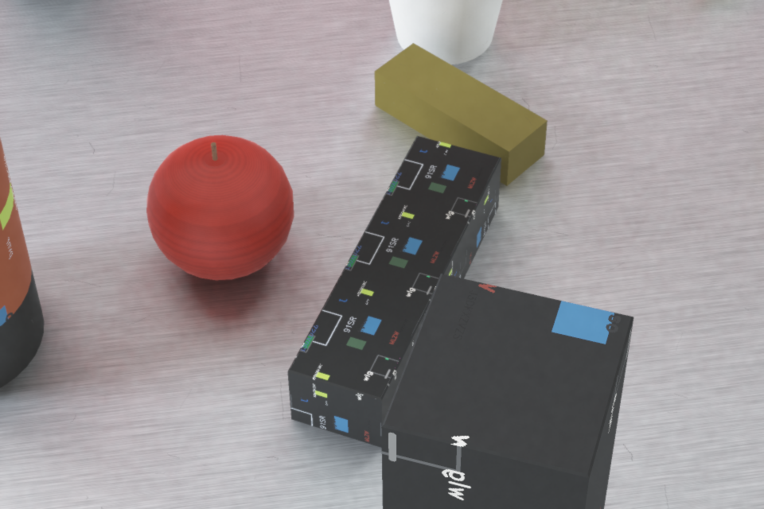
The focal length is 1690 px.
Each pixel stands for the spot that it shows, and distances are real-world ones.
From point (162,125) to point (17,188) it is 3.6 inches.
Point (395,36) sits 39.5 inches from the camera.
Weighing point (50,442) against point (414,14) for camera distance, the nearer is point (50,442).
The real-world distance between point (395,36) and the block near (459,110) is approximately 4.0 inches.
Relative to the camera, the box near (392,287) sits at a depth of 32.2 inches.
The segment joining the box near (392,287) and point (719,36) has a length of 12.0 inches.
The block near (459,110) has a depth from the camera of 36.3 inches.
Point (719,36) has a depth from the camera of 39.4 inches.
